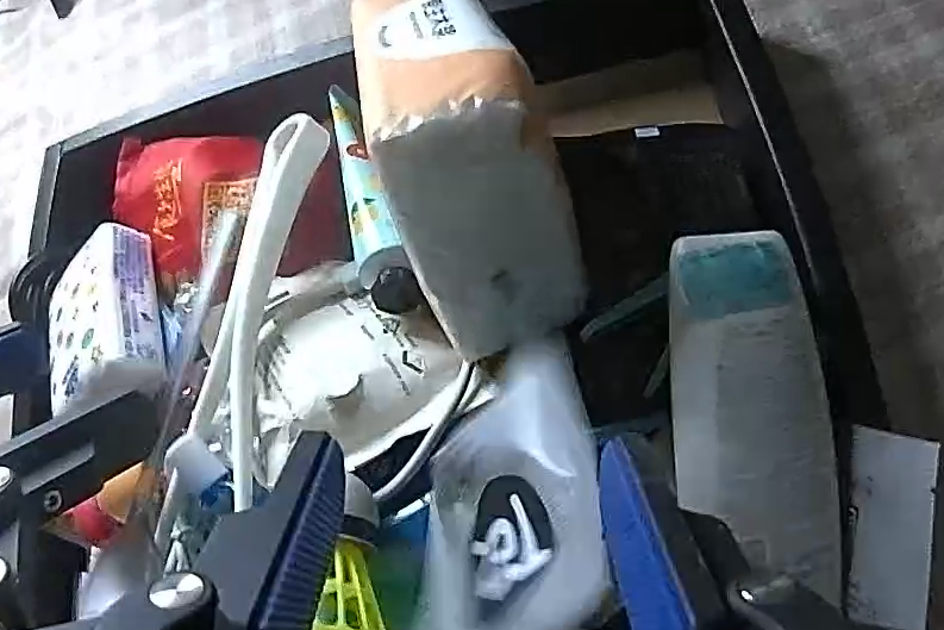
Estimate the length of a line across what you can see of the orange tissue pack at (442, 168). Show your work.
Real size ≈ 4.3 cm
Endpoints: (384, 188), (547, 134)
Apparent size = √((547 - 384)² + (188 - 134)²) = 172 px
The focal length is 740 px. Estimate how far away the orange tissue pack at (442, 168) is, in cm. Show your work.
Depth = focal length × real size / apparent size = 740 × 4.3 / 172 = 18.5 cm
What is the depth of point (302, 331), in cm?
23.9
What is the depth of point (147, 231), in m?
0.284
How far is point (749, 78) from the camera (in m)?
0.241
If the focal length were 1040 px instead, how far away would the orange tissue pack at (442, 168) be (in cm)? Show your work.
Depth = focal length × real size / apparent size = 1040 × 4.3 / 172 = 26.0 cm
